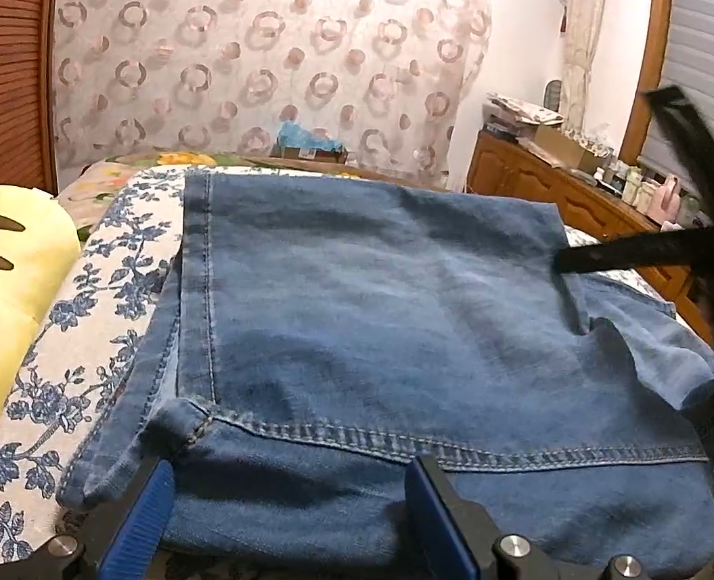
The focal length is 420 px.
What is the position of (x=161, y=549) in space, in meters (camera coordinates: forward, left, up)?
(0.102, 0.060, -0.080)

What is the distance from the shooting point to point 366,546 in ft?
0.326

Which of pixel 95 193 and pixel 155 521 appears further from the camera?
pixel 95 193

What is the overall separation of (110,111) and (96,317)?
6.675 ft

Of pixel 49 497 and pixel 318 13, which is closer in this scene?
pixel 49 497

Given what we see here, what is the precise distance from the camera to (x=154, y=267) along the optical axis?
23.6 centimetres

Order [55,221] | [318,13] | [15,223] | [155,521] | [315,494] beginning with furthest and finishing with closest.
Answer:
[318,13], [55,221], [15,223], [315,494], [155,521]

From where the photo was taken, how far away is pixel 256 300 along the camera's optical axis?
173 mm

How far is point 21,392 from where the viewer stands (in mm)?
133

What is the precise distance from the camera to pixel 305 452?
0.379 ft

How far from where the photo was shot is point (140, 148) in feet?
5.996

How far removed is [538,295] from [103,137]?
7.076 feet

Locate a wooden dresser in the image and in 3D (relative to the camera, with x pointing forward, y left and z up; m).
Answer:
[537,176], at (1.876, -0.887, 0.573)

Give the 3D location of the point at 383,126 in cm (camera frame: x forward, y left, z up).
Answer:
(212.4, -16.3, 87.1)

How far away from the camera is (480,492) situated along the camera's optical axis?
4.77 inches

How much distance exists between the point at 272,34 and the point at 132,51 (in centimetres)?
66.5

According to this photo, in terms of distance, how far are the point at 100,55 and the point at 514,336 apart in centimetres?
216.4

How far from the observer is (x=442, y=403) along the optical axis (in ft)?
0.493
